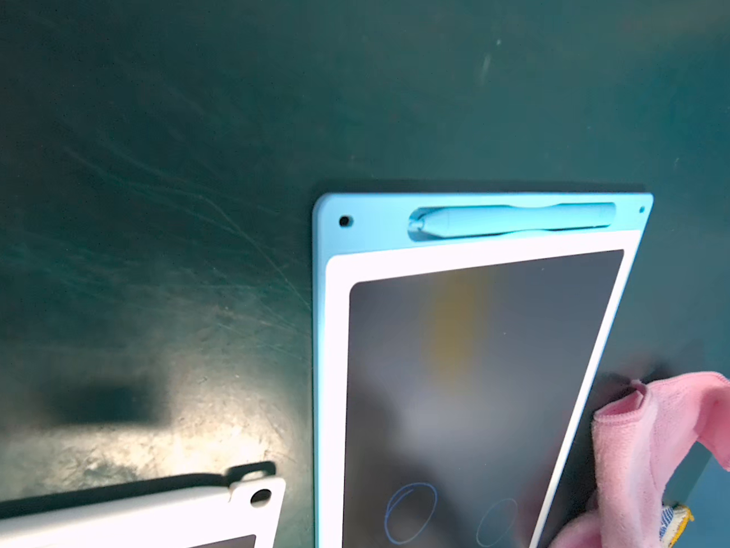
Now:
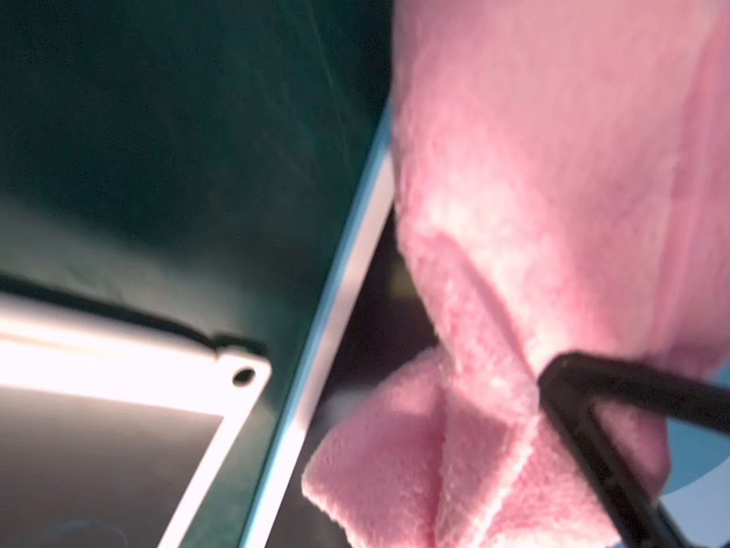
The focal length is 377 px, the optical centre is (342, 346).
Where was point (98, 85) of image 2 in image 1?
[65, 341]
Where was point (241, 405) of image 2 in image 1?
[268, 519]
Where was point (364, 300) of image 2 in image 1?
[356, 393]
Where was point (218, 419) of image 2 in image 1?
[250, 537]
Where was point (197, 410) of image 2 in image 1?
[227, 537]
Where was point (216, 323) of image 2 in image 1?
[227, 462]
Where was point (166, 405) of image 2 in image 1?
[200, 541]
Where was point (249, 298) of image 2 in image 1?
[245, 432]
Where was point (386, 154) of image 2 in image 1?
[327, 275]
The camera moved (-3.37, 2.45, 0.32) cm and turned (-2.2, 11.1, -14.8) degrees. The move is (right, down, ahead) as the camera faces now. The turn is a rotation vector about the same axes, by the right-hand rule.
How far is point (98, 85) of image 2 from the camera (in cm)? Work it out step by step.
Same point in image 1: (65, 341)
Lens distortion: small, but non-square pixels can throw off triangulation
Depth by eye ≈ 7.5 cm
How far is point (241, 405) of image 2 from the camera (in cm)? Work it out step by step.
Same point in image 1: (268, 519)
Lens distortion: small, but non-square pixels can throw off triangulation
Depth by eye ≈ 13.5 cm
